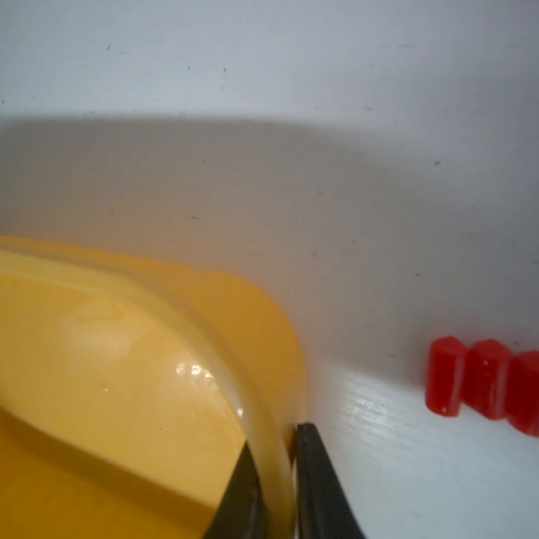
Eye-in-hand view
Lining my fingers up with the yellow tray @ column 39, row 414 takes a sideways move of 151mm left.
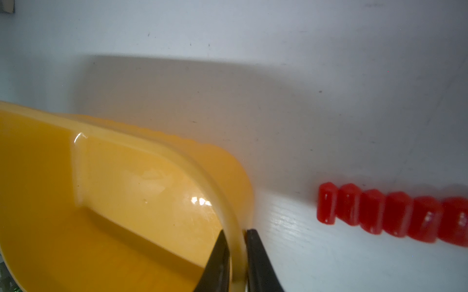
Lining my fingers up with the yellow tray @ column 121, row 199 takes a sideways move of 129mm left.
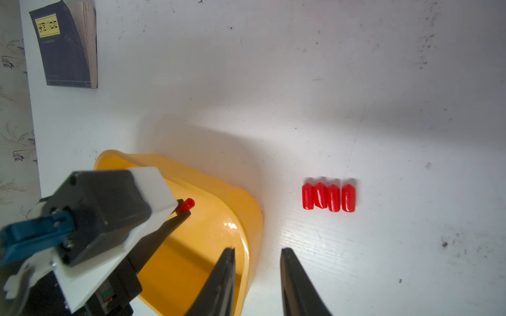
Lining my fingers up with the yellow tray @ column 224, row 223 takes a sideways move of 40mm left.
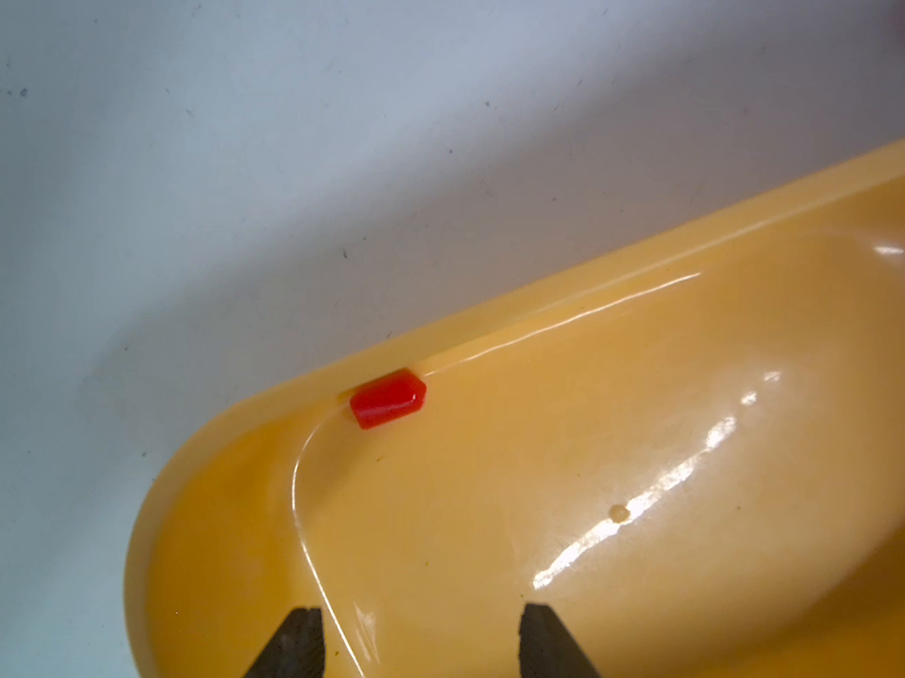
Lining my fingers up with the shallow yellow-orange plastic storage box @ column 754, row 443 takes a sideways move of 103mm right.
